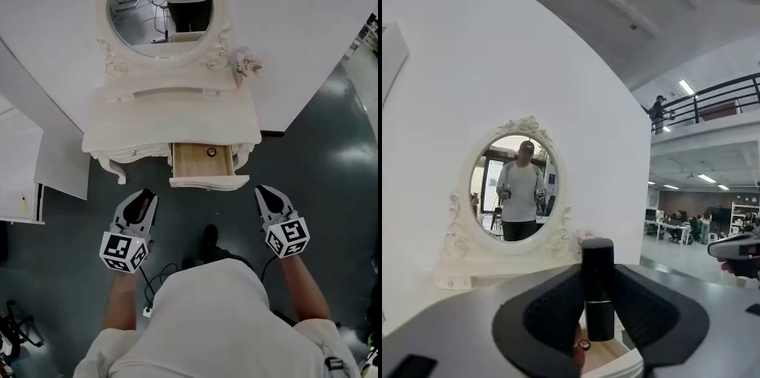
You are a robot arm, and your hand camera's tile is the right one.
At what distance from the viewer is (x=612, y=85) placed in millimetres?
1071

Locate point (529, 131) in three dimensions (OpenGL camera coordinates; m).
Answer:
(-0.224, 0.297, -0.793)

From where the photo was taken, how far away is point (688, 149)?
250.4cm

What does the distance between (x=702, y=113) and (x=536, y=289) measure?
4.03 meters

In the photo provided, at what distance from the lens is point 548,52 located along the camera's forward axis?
2.739 ft

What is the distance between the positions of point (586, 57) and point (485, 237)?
1344 millimetres

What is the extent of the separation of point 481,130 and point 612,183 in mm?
855

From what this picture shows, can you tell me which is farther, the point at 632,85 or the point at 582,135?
the point at 632,85

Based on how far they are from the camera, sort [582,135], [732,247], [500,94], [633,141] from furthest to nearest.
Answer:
[633,141]
[582,135]
[500,94]
[732,247]

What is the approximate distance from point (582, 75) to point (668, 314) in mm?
1238

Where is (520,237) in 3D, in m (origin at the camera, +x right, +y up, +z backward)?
(-0.275, -0.262, -0.824)

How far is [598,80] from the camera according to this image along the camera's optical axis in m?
1.01

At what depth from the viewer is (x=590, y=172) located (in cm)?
97.7

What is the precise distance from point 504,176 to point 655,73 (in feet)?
17.20

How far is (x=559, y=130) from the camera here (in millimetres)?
876

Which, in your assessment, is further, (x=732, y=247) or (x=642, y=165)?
(x=642, y=165)

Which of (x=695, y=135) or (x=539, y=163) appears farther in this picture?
(x=695, y=135)

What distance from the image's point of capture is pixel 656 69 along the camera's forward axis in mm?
3477

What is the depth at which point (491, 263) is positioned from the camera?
0.72 meters

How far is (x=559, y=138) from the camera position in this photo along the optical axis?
0.88m

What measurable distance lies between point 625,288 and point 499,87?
3.221 feet

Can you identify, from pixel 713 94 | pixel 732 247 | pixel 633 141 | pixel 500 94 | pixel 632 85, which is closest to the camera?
pixel 732 247

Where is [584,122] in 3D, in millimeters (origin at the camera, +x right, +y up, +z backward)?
(80, 428, -950)
